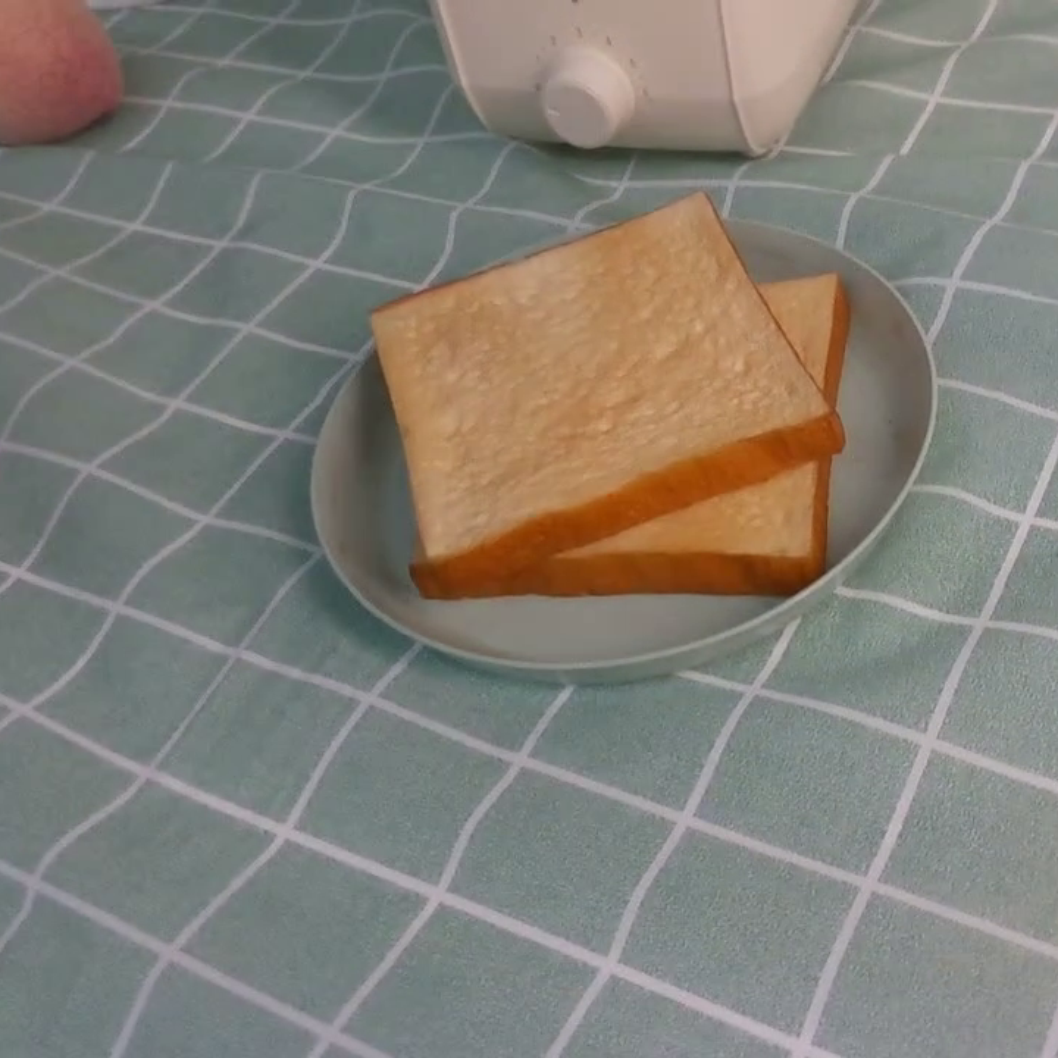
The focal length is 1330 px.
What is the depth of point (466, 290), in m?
0.412
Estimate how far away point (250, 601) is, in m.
0.392
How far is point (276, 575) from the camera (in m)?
0.398
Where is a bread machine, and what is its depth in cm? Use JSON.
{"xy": [672, 75], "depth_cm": 45.8}
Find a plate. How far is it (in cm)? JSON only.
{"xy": [619, 637], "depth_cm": 36.0}
